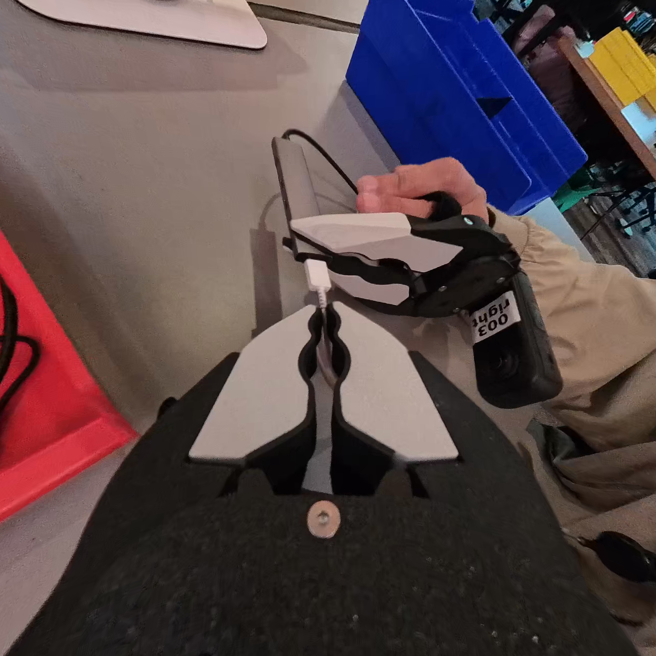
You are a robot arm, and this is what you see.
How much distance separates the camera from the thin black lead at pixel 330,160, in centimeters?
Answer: Around 30.0 centimetres.
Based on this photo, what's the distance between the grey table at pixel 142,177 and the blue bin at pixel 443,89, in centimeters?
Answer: Roughly 30.2 centimetres.
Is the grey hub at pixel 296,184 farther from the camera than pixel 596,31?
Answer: nope
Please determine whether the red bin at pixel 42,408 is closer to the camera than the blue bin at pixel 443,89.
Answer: yep
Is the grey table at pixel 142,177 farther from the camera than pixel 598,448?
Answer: nope
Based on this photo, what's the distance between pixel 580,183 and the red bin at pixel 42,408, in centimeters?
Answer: It comes to 286.1 centimetres.
